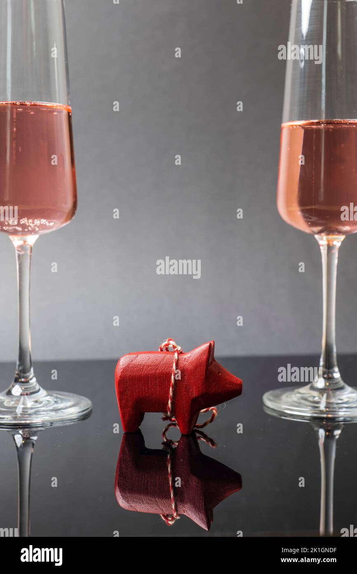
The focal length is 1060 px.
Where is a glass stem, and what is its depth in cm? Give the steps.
Pixel: (24, 345)
Edges: (23, 236), (25, 395)
Apparent size = √((25 − 23)² + (395 − 236)²) = 159 px
Physical size ≈ 8.3 cm
Depth = focal length × physical size ÷ apparent size = 1060 × 8.3 ÷ 159 = 55.3 cm
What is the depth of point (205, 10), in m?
0.825
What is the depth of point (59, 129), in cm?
54.2
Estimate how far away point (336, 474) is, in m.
0.472
